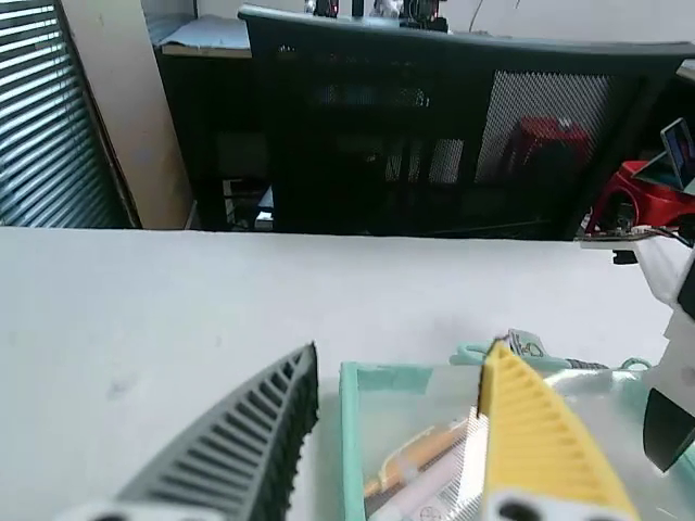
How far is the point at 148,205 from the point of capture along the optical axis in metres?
1.133

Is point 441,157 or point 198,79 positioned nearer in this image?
point 441,157

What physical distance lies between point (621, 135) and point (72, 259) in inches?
25.47

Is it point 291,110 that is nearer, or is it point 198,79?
point 291,110

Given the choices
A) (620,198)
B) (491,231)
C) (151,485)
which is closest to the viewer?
(151,485)

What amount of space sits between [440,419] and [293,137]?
42.1cm

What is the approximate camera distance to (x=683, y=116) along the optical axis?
179.9cm

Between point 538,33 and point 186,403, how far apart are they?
214.5cm

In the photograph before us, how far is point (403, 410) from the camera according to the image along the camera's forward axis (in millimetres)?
322

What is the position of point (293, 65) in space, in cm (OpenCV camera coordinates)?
(-5.6, -21.1, 52.6)

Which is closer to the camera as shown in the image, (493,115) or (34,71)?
(493,115)

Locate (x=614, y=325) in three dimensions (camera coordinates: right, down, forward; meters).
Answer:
(0.223, 0.052, 0.409)

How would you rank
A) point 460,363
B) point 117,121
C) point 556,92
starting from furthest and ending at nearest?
1. point 117,121
2. point 556,92
3. point 460,363

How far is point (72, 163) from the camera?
3.238 ft

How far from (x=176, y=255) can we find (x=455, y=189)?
39.8 cm

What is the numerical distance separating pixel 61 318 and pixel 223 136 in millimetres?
1345

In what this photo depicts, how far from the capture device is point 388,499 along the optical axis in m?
0.267

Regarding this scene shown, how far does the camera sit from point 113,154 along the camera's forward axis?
984mm

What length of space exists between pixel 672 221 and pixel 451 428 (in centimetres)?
182.9

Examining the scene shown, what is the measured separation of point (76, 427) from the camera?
298mm

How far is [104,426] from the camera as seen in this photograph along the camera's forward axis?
30.0cm

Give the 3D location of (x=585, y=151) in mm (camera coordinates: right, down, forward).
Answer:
(320, -148, 658)

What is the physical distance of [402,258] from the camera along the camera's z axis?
18.97 inches
